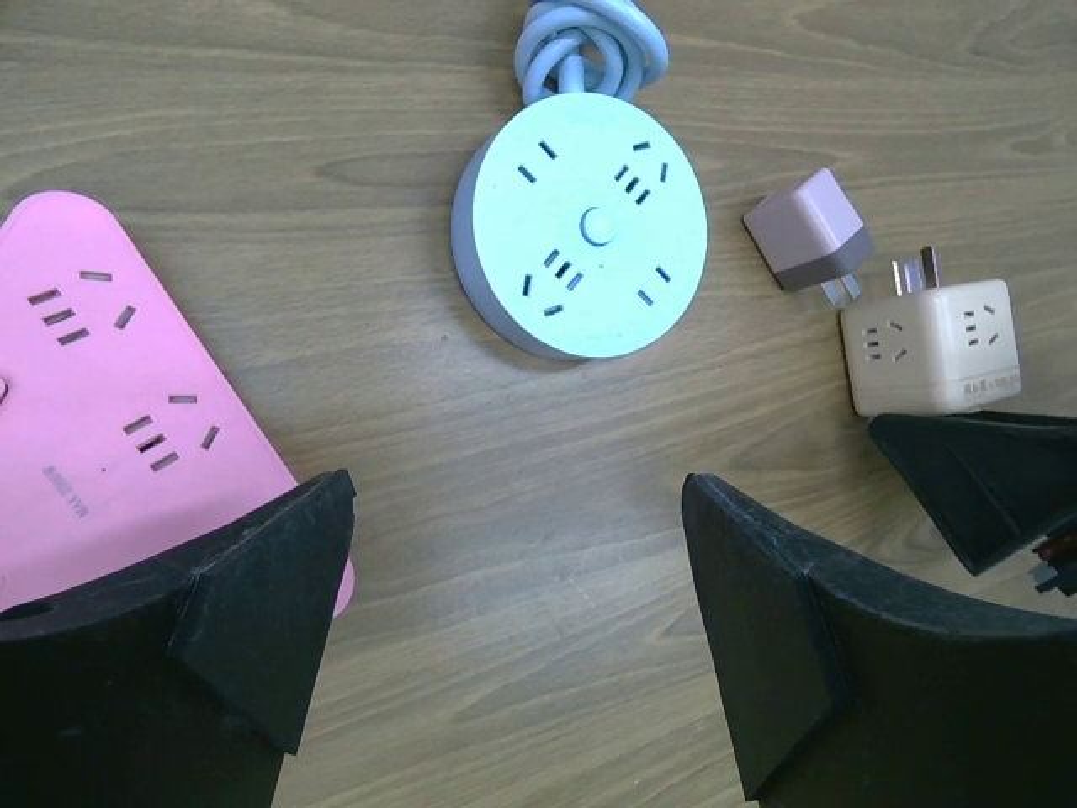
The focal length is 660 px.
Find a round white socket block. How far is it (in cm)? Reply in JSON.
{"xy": [578, 209], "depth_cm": 24.7}
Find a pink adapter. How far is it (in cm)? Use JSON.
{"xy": [132, 453], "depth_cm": 18.2}
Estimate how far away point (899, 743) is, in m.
0.064
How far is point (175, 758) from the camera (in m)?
0.080
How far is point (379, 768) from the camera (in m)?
0.244
